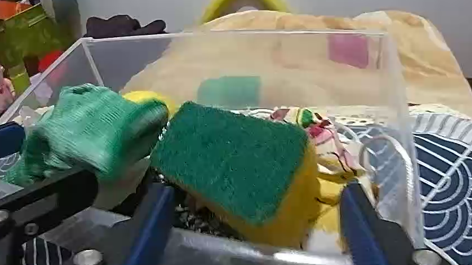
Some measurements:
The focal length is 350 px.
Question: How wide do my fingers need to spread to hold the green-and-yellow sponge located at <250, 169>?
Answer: 1.6 inches

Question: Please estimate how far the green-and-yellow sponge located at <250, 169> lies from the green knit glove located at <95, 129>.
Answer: 3.1 inches

